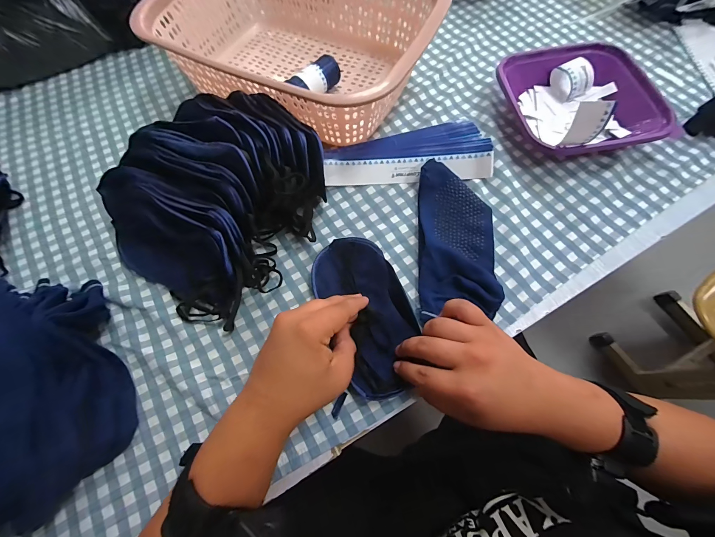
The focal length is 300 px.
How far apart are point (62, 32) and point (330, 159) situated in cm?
50.5

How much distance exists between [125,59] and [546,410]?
0.797m

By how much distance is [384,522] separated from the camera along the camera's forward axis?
18.60 inches

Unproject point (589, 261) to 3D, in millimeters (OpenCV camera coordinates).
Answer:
(266, -8, 349)

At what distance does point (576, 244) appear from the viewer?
1.174 ft

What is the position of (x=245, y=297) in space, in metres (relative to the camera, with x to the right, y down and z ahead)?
(-0.129, 0.034, 0.351)

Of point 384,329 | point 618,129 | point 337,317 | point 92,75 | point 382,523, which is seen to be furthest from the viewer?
point 92,75

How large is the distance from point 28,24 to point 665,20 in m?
1.021

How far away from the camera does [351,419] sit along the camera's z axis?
29.7 cm

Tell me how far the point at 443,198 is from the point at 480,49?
0.311 meters

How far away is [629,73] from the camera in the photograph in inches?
16.34

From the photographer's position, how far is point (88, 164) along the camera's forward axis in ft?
1.466

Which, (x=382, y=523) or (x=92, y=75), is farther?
(x=92, y=75)

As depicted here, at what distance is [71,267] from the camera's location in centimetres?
38.1

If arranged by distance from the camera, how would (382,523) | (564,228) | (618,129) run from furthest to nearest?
1. (382,523)
2. (618,129)
3. (564,228)

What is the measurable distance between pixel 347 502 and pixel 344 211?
454 millimetres

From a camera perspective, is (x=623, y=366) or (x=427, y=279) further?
(x=623, y=366)

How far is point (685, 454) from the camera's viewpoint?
0.908ft

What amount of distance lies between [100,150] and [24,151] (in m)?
0.123

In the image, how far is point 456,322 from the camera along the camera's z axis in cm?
27.4

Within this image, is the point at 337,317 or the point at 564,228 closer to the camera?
the point at 337,317

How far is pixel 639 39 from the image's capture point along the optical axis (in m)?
0.492

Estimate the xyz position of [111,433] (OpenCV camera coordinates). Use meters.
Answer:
(-0.233, 0.156, 0.288)
